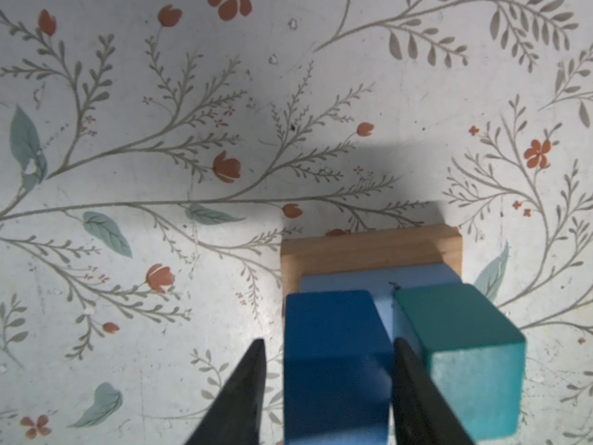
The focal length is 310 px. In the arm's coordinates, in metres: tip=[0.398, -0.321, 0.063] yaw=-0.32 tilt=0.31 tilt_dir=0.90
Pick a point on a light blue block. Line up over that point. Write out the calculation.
Light blue block: pixel (344, 279)
Going straight down, the gripper lands at: (324, 359)
Offset right in the image ≈ 0.010 m
Offset up in the image ≈ 0.012 m
Image right, in the arm's axes = (cos(yaw), sin(yaw)) = (cos(-0.32), sin(-0.32)) = (0.949, -0.315)
Image up, in the arm's axes = (-sin(yaw), cos(yaw)) = (0.315, 0.949)
Move = offset right · image right + offset up · image up = 0.010 · (0.949, -0.315) + 0.012 · (0.315, 0.949) = (0.013, 0.008) m
New position = tip + move = (0.398, -0.321) + (0.013, 0.008) = (0.411, -0.313) m
Length of the move = √(0.013² + 0.008²) = 0.015 m
Already lined up (within 0.02 m)? 0.015 < 0.02, so yes
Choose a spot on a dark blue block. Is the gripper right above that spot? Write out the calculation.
Dark blue block: pixel (334, 358)
Going straight down, the gripper lands at: (324, 359)
Offset right in the image ≈ 0.001 m
Offset up in the image ≈ 0.010 m
Image right, in the arm's axes = (cos(yaw), sin(yaw)) = (cos(-0.32), sin(-0.32)) = (0.949, -0.315)
Image up, in the arm's axes = (-sin(yaw), cos(yaw)) = (0.315, 0.949)
Move = offset right · image right + offset up · image up = 0.001 · (0.949, -0.315) + 0.010 · (0.315, 0.949) = (0.004, 0.009) m
New position = tip + move = (0.398, -0.321) + (0.004, 0.009) = (0.402, -0.312) m
Length of the move = √(0.004² + 0.009²) = 0.010 m
Lined up (within 0.02 m)? 0.010 < 0.02, so yes
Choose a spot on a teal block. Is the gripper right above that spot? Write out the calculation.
Teal block: pixel (458, 348)
Going straight down, the gripper lands at: (324, 359)
Offset right in the image ≈ 0.034 m
Offset up in the image ≈ 0.010 m
Image right, in the arm's axes = (cos(yaw), sin(yaw)) = (cos(-0.32), sin(-0.32)) = (0.949, -0.315)
Image up, in the arm's axes = (-sin(yaw), cos(yaw)) = (0.315, 0.949)
Move = offset right · image right + offset up · image up = 0.034 · (0.949, -0.315) + 0.010 · (0.315, 0.949) = (0.035, -0.001) m
New position = tip + move = (0.398, -0.321) + (0.035, -0.001) = (0.433, -0.322) m
Length of the move = √(0.035² + (-0.001)²) = 0.035 m
Lined up (within 0.02 m)? 0.035 ≥ 0.02, so no
